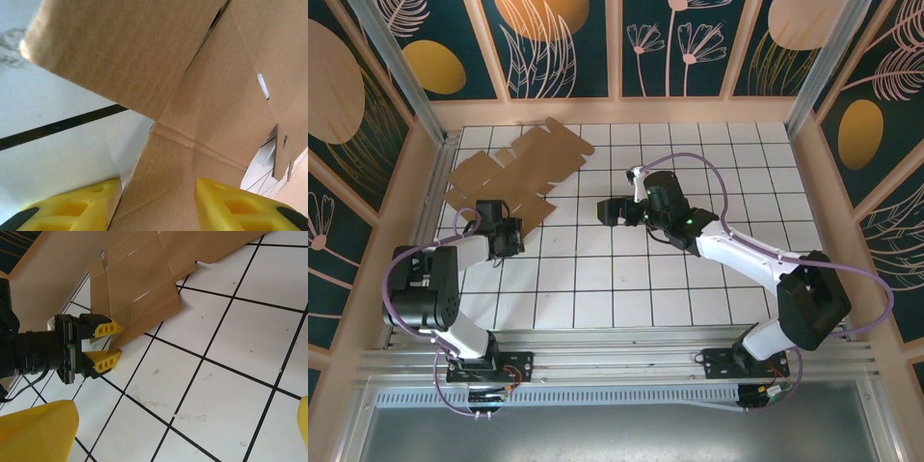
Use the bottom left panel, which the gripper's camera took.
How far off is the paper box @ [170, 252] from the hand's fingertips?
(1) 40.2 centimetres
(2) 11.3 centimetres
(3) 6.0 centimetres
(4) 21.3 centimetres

1

